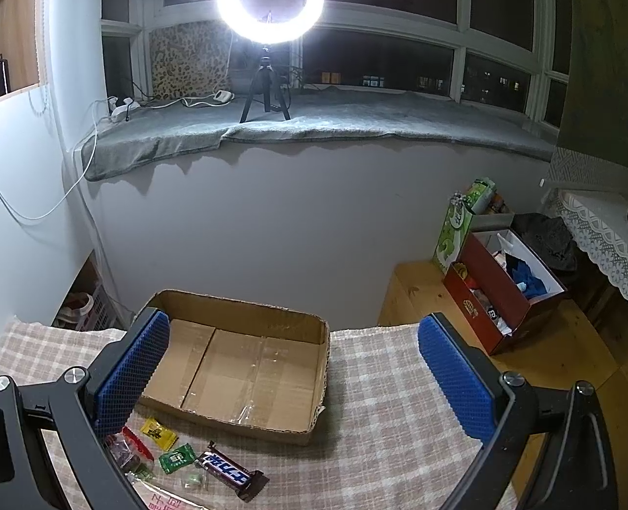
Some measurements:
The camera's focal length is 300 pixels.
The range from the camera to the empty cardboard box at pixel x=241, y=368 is 39 cm.
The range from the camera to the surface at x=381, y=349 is 43 cm.
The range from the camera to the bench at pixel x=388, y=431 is 33 cm.
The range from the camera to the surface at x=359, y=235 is 88 cm.
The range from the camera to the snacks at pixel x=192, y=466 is 27 cm.
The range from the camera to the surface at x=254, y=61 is 108 cm.
